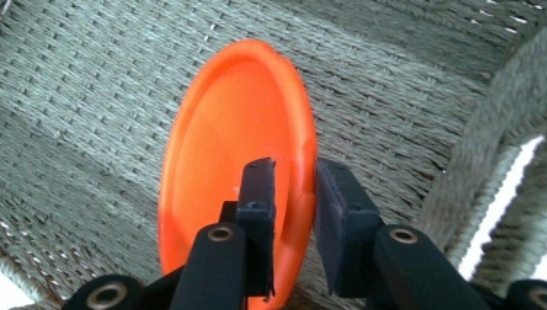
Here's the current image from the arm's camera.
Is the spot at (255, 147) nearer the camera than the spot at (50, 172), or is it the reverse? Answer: the spot at (255, 147)
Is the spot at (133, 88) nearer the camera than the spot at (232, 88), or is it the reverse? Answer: the spot at (232, 88)
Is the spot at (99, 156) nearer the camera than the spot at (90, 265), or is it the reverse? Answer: the spot at (90, 265)
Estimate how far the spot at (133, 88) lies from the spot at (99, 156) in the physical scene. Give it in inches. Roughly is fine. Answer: 2in
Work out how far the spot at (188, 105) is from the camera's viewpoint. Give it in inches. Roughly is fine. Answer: 8in
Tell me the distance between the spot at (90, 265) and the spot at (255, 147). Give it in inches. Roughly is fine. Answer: 5in
